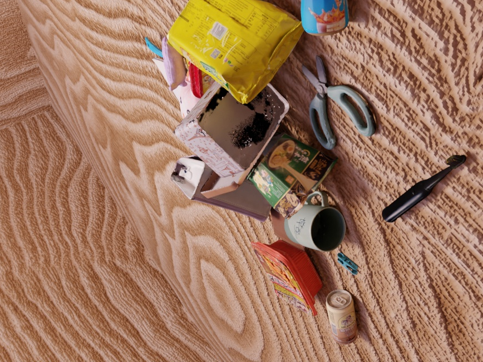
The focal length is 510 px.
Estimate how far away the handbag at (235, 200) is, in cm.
113.1
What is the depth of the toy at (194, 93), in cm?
110.9
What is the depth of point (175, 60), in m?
0.995
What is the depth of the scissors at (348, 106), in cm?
80.8
